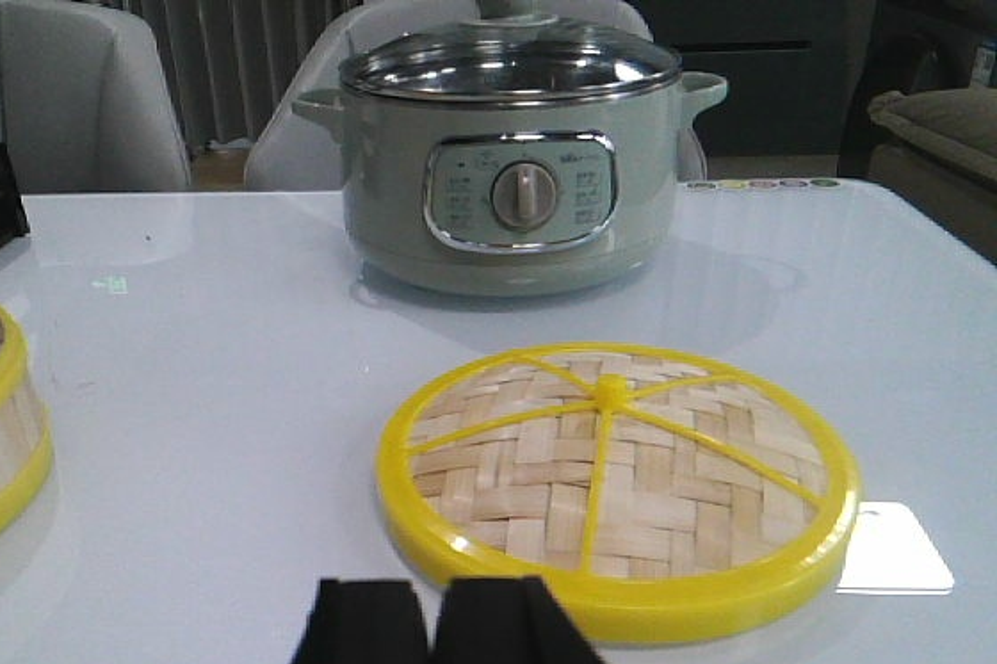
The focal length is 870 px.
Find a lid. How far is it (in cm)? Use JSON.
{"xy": [679, 497], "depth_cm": 36.4}
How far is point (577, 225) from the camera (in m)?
0.556
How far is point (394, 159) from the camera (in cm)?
56.3
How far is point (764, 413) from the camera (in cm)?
42.5
